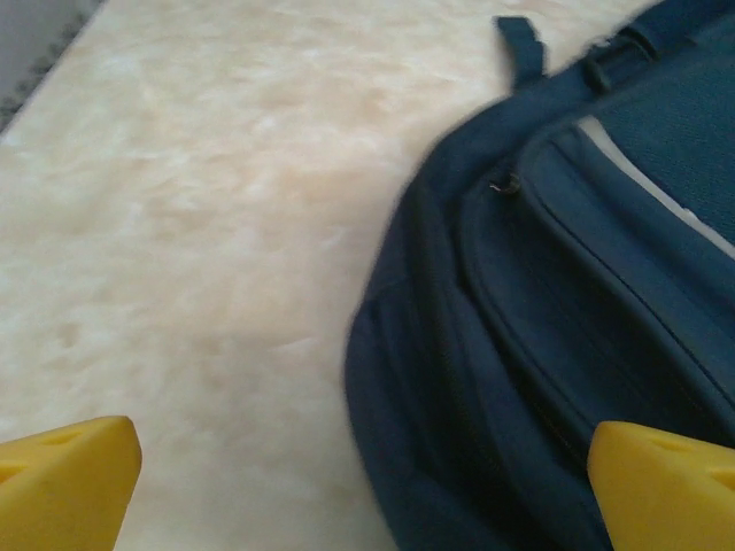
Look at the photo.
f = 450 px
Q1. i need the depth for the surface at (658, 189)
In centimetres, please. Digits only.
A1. 17.0

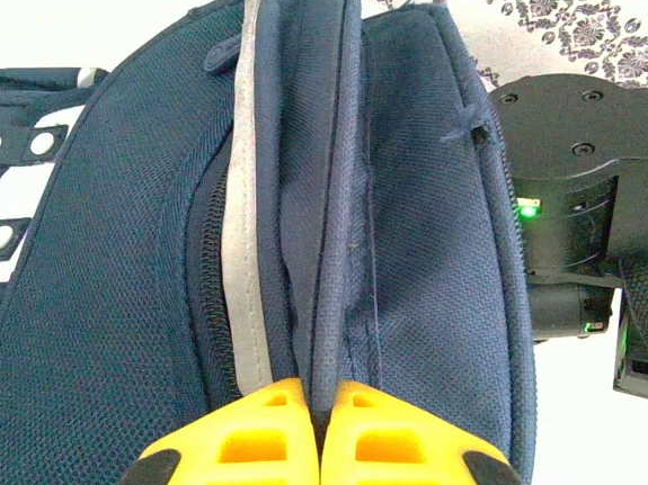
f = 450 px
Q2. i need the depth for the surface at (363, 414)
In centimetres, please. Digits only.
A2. 7.5

